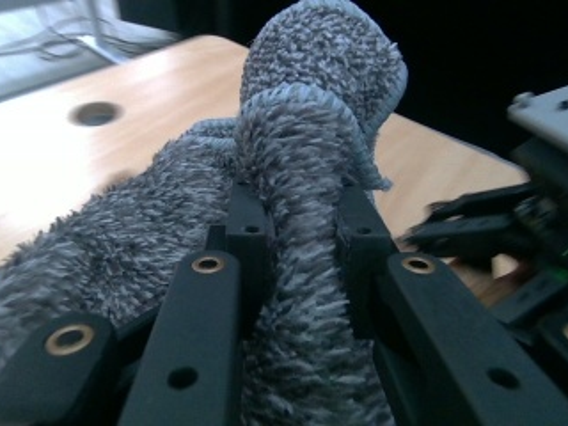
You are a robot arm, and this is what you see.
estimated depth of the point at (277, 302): 0.09 m
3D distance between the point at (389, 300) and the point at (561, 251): 0.13 m
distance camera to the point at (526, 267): 0.19 m
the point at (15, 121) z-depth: 0.38 m
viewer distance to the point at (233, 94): 0.46 m
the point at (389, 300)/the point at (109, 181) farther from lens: the point at (109, 181)
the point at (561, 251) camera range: 0.17 m
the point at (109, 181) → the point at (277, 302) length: 0.30 m
